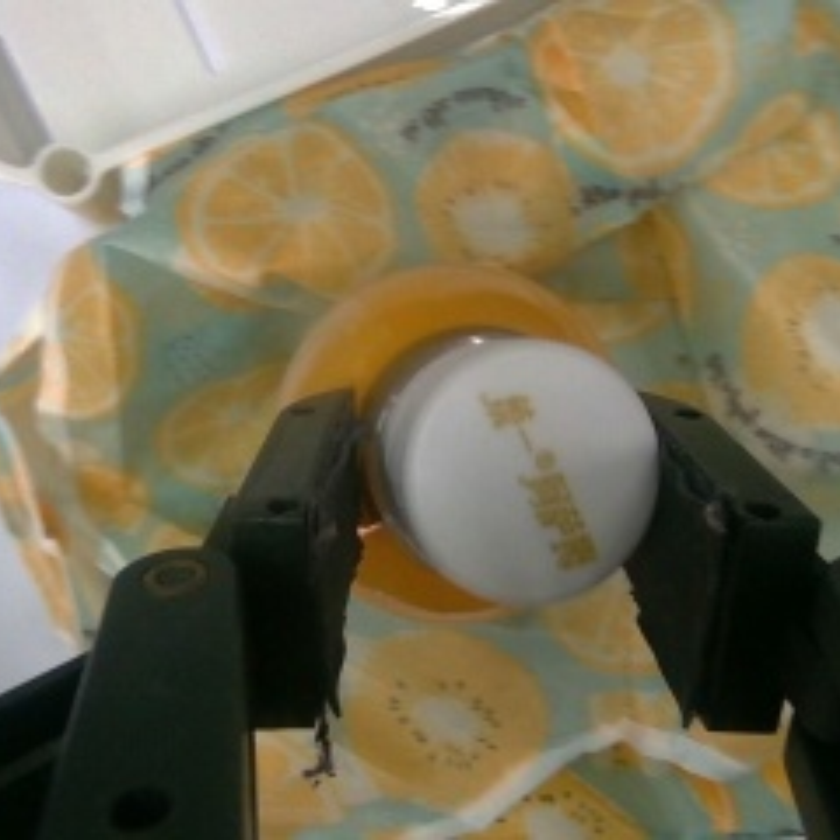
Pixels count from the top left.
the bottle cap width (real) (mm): 33
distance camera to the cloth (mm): 205
